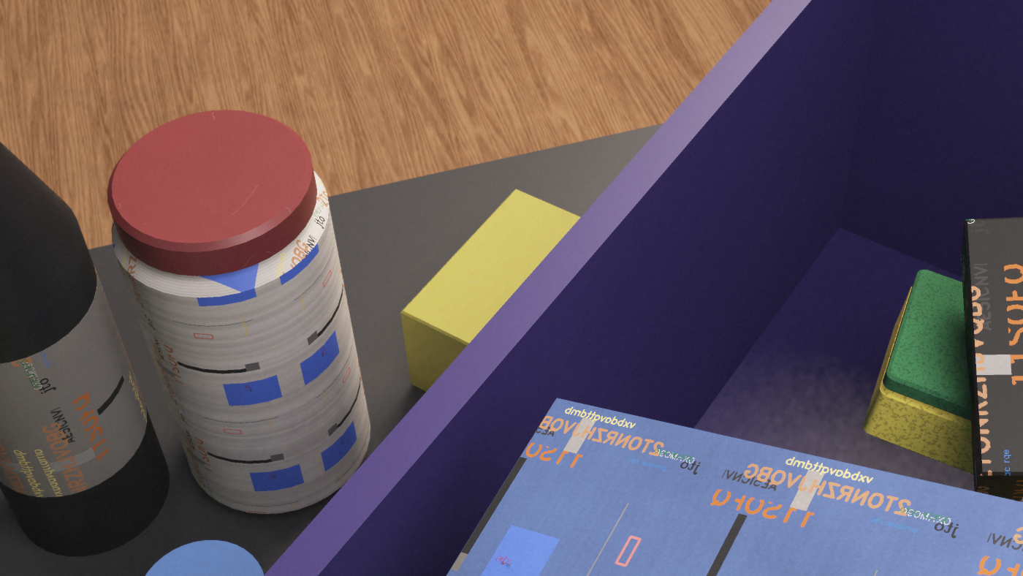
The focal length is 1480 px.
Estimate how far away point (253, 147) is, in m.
0.49
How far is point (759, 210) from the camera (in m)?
0.54
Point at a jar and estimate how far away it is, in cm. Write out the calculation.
Location: (242, 306)
Endpoints: (148, 345), (342, 277)
Span in pixels = √((342 − 148)² + (345 − 277)²) = 206 px
True span ≈ 7.0 cm
Depth = focal length × true span / span in pixels = 1480 × 7.0 / 206 = 50.3 cm
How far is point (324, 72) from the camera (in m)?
1.70
